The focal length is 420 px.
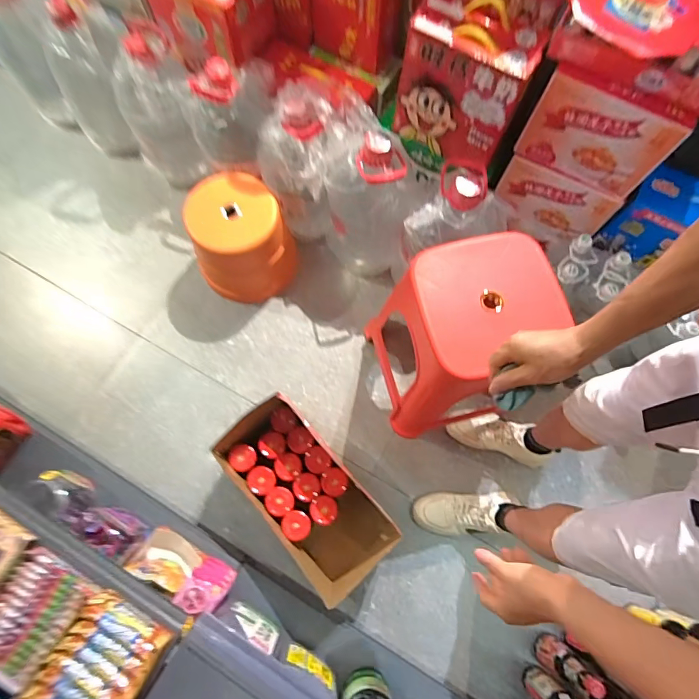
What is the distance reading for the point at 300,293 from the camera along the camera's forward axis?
4.263 feet

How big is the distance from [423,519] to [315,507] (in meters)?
0.29

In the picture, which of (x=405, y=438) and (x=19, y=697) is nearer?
(x=19, y=697)

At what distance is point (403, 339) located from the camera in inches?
51.47

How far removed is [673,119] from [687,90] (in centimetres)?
4.9

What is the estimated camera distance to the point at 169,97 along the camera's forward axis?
44.86 inches

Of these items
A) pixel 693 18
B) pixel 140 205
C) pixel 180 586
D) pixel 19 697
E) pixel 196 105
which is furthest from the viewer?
pixel 140 205

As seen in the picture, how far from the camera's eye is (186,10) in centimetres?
102.7

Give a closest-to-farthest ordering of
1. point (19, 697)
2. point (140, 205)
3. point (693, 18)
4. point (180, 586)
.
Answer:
point (19, 697)
point (693, 18)
point (180, 586)
point (140, 205)

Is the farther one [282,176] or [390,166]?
[282,176]

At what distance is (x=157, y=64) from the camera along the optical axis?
108.7 centimetres

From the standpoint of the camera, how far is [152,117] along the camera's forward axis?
116.9cm

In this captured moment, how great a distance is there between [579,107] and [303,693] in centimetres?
117.6

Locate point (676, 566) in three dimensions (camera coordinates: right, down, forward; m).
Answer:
(0.399, 0.264, 0.513)

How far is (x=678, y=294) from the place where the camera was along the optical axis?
397mm

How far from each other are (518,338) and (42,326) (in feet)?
4.44

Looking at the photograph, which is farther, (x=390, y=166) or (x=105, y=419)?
(x=105, y=419)

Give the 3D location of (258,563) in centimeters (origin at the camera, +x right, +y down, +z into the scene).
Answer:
(-23.0, 53.8, 105.8)

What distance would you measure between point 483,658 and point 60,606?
983 millimetres

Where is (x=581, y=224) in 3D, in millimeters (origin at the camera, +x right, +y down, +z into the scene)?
(589, -318, 1070)

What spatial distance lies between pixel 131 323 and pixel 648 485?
1.54 meters

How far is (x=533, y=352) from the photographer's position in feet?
1.63

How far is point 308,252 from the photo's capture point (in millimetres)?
1320
